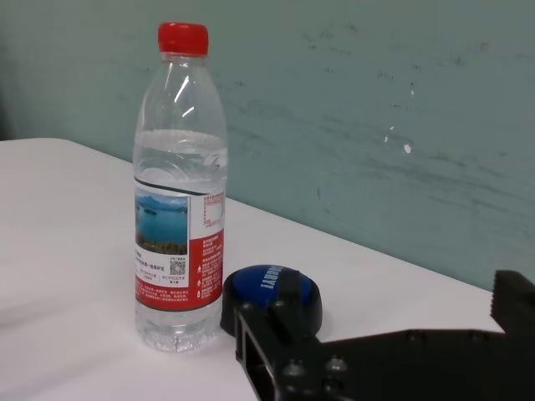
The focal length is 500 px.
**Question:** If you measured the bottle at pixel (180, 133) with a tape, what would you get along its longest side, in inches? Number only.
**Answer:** 8.7

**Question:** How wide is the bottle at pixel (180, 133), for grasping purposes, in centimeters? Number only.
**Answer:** 5.9

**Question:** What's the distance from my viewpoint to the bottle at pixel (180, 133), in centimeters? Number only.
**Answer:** 32.1

